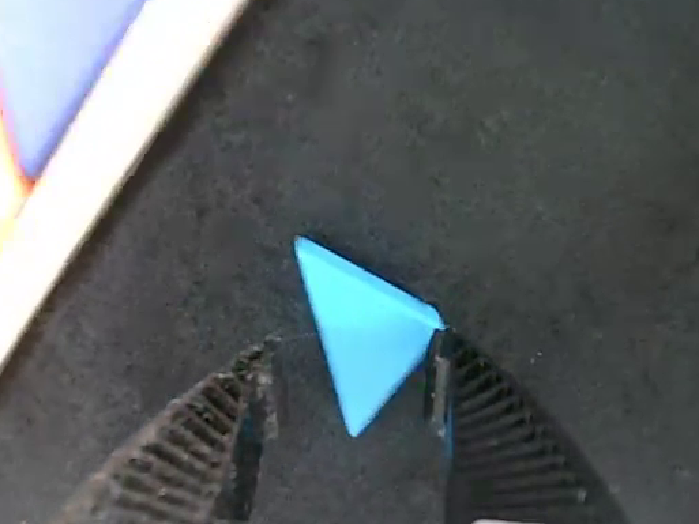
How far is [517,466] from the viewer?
3.71 inches

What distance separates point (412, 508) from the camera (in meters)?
0.16

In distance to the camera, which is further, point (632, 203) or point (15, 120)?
point (632, 203)

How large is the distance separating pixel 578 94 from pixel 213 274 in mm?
84

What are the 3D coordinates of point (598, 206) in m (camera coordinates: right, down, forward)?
(0.054, -0.012, 0.137)

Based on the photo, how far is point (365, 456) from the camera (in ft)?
0.51

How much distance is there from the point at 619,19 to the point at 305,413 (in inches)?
4.24

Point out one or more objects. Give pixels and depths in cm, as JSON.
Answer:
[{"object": "light blue triangle", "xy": [363, 324], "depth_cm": 13.3}]

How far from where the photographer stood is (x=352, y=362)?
13.6 cm

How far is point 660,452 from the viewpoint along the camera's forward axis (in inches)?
6.37

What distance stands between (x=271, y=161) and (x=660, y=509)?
0.459 feet

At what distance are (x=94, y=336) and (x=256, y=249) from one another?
4.2cm

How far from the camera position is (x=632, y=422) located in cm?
15.8

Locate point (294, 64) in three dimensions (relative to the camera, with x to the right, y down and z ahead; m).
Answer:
(-0.011, -0.038, 0.120)

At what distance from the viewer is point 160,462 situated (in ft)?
0.30

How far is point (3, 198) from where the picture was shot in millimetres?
118

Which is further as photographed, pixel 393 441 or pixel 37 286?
pixel 393 441
